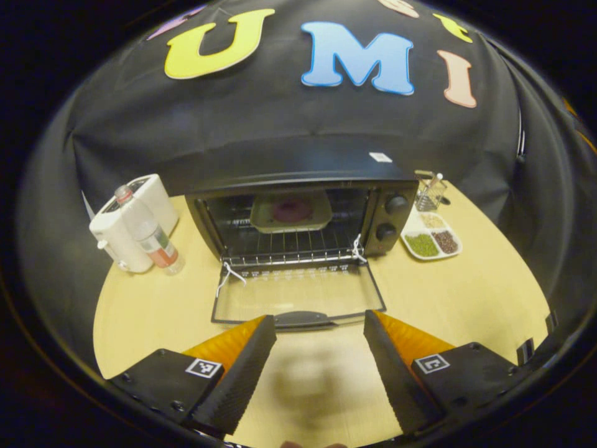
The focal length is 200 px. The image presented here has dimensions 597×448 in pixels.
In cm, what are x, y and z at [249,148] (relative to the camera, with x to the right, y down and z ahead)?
(-10.8, -18.4, 39.2)

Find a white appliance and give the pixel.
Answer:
(115, 231)

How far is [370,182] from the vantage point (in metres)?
0.255

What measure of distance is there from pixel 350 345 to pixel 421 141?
0.688 metres

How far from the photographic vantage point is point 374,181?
25.4 centimetres

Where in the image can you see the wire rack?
[288, 246]

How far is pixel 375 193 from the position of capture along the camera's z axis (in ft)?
0.893

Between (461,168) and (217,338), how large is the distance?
926mm

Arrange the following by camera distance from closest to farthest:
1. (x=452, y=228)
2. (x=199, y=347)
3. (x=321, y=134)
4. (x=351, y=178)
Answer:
(x=199, y=347)
(x=351, y=178)
(x=452, y=228)
(x=321, y=134)

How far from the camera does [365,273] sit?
0.344m

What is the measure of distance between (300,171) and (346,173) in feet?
0.209

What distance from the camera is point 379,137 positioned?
1.730ft

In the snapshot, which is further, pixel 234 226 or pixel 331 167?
pixel 234 226

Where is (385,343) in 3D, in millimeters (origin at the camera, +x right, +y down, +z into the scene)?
(47, 76, 85)

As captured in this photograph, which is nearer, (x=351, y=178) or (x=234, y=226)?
(x=351, y=178)

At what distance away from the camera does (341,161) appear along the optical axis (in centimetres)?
29.9

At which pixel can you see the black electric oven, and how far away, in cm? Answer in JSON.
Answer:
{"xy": [313, 205], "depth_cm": 41.1}

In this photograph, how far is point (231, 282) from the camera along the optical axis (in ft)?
1.135

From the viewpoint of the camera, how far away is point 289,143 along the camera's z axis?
397 mm

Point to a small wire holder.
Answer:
[430, 193]

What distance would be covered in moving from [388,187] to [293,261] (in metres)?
0.211
